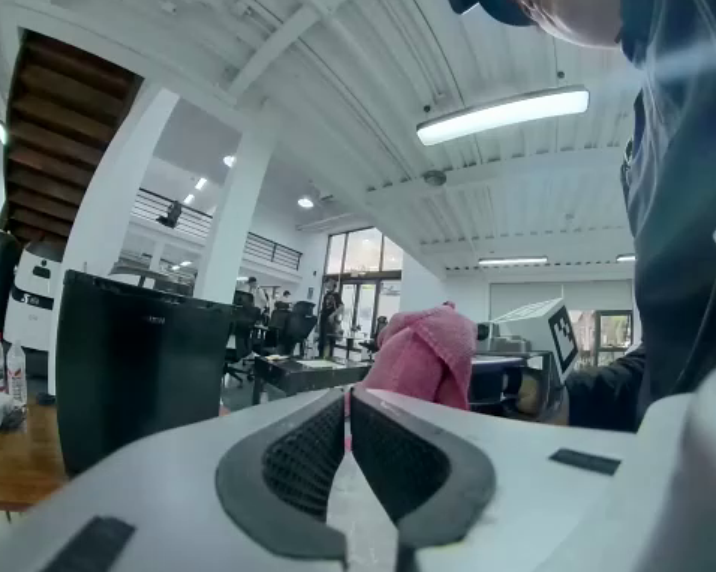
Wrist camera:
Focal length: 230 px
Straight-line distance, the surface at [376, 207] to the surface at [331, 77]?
I'd say 5.8 feet.

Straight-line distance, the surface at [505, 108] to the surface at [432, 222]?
I'd say 7.9 feet.

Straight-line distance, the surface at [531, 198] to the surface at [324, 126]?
I'd say 8.4 feet.

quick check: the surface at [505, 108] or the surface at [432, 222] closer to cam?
The surface at [505, 108] is closer to the camera.

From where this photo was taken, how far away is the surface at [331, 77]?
That's 4.3 feet.

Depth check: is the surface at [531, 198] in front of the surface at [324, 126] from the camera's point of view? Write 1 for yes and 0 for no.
0

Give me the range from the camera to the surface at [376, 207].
About 9.7 feet from the camera.

